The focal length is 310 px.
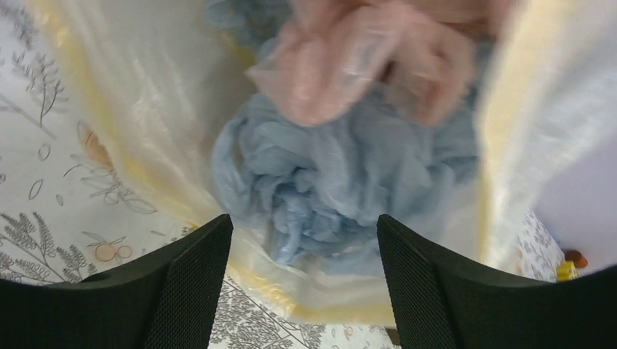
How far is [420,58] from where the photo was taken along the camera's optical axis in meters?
0.146

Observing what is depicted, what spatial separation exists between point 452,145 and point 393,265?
0.107m

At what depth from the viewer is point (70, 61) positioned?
0.528ft

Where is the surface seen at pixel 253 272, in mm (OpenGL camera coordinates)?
(-44, -74, -245)

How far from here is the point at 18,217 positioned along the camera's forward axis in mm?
180

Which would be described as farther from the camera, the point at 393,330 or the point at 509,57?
the point at 393,330

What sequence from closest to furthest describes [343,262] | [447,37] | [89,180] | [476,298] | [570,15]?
[476,298], [570,15], [447,37], [89,180], [343,262]

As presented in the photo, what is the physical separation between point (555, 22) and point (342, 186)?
12.3cm

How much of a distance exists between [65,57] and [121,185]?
0.088 metres

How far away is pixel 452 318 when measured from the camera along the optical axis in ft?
0.245

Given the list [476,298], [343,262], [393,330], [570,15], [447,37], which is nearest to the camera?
[476,298]

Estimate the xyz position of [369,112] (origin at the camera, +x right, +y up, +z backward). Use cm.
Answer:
(3.5, 3.9, -18.5)

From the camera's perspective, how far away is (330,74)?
14.1 cm

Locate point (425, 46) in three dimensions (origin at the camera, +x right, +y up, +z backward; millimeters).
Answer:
(53, 60, -142)

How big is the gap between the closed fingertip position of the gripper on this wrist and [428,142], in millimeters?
96

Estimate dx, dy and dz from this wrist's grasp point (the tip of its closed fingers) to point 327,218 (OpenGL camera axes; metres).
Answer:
(0.016, -0.012, -0.091)

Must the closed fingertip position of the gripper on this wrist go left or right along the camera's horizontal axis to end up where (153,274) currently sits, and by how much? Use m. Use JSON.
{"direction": "left", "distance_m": 0.037}

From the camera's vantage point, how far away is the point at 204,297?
11.2 centimetres

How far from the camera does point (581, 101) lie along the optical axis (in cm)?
14.5

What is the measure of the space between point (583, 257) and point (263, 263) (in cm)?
74.2

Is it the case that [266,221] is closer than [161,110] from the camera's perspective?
No

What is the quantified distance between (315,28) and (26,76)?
0.192 metres

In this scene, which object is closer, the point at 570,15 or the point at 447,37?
the point at 570,15

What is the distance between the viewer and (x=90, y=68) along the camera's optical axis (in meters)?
0.166

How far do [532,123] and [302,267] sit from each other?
19.9 centimetres

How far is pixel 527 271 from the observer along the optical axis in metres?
0.542

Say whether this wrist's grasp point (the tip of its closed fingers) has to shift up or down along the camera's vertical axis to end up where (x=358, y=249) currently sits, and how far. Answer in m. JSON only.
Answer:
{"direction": "down", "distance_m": 0.038}
